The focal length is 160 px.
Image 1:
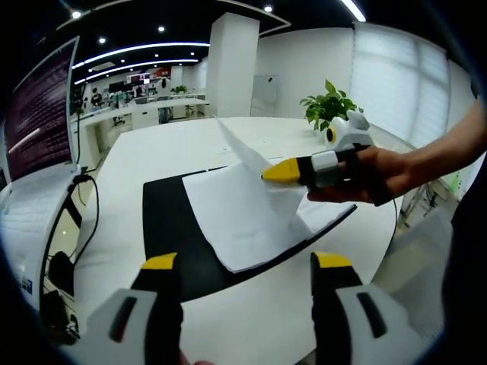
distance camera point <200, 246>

24.5 cm

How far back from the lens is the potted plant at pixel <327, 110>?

78.7 cm

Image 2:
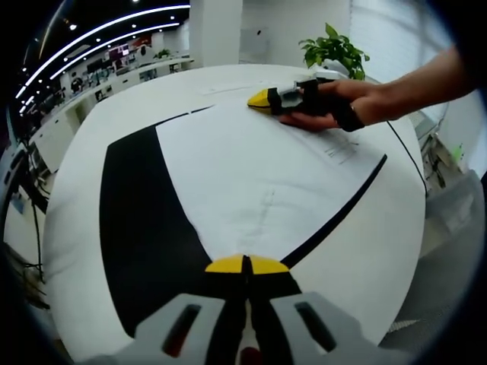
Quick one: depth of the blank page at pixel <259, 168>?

18.7 cm

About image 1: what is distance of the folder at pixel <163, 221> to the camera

28.0 cm

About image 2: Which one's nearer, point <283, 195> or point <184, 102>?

Point <283, 195>

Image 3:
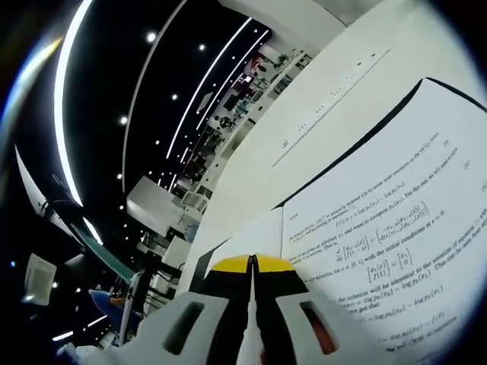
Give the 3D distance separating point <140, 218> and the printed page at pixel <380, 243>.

509.9 cm

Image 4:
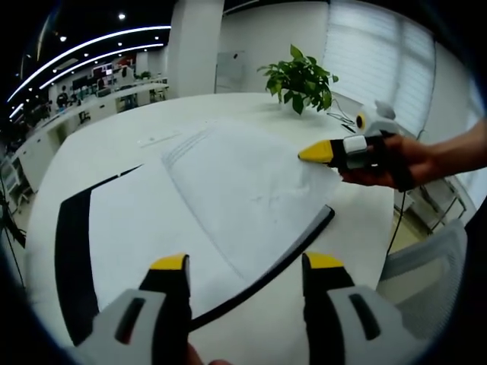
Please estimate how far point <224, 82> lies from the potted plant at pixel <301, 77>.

306.1 cm

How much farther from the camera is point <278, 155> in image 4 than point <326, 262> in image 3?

16.9 cm

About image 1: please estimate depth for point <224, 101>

268.2 cm

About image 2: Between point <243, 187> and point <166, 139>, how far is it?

15.8 cm

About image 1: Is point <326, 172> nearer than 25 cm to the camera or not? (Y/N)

Y

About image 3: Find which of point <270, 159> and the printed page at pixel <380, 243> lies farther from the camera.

Point <270, 159>

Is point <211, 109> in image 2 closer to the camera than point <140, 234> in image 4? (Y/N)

N

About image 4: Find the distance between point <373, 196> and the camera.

30.6 cm

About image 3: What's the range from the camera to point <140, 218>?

385.7 cm

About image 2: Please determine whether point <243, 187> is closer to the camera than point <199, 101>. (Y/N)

Y

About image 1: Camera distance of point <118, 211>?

27.6 cm

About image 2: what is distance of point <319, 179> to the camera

17.7 cm

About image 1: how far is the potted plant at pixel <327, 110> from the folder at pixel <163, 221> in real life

95.9 cm

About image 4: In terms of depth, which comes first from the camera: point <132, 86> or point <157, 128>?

Point <157, 128>

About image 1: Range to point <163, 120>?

395.3 cm

